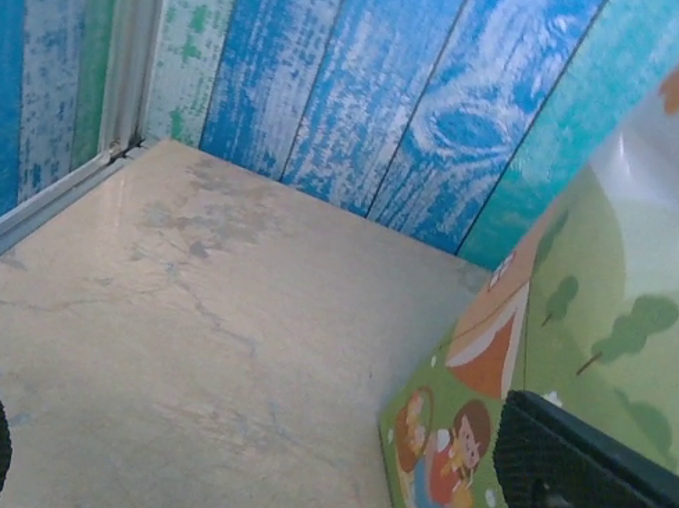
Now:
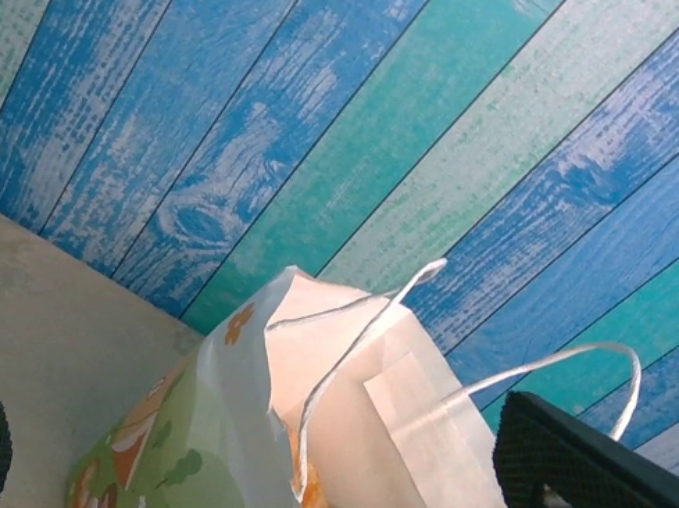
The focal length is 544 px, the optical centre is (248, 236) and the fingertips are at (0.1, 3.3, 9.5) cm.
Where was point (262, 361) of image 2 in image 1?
out of view
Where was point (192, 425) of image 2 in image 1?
[628, 262]
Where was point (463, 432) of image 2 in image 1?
out of view
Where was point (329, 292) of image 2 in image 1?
out of view
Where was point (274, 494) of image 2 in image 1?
out of view
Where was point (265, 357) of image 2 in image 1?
out of view
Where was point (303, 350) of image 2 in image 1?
out of view
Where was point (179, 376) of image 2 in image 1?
[561, 219]
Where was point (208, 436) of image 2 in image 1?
[677, 266]
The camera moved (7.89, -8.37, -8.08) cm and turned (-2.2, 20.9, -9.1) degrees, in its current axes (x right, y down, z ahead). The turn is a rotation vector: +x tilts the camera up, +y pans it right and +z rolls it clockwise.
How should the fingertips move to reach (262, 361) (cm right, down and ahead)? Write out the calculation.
In image 1: out of view, so can't triangulate
Depth by eye ≈ 23.5 cm
Right of the camera = (x - centre x) · depth / focal length = (262 - 248) · 23.5 / 544 = 0.6 cm
Down from the camera = (y - centre y) · depth / focal length = (361 - 236) · 23.5 / 544 = 5.4 cm
Offset = (right, down, depth) - fingertips = (0.6, 5.4, 23.5) - (0.1, 3.3, 9.5) = (0.5, 2.1, 14.0) cm
Between the fingers? no
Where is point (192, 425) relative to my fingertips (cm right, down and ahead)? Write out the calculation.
In image 1: (628, 262)
Lens distortion: small
With the camera's turn undone = (628, 262) rotated by (2.2, -20.9, 9.1) degrees = (379, 275)
Shift in x = 379 - 192 = 187 px
Pixels from centre = 379 - 248 = 131 px
Depth = (focal length · move right - pixels from centre · move ahead) / shift = (544 · 7.89 - 131 · (-8.08)) / 187 = (4292.16 - (-1058.48)) / 187 = 5350.64 / 187 = 28.6 cm
Right of the camera = (x - centre x) · depth / focal length = (192 - 248) · 28.6 / 544 = -2.9 cm
Down from the camera = (y - centre y) · depth / focal length = (425 - 236) · 28.6 / 544 = 9.9 cm
Offset = (right, down, depth) - fingertips = (-2.9, 9.9, 28.6) - (0.1, 3.3, 9.5) = (-3.0, 6.6, 19.1) cm
Between the fingers? no
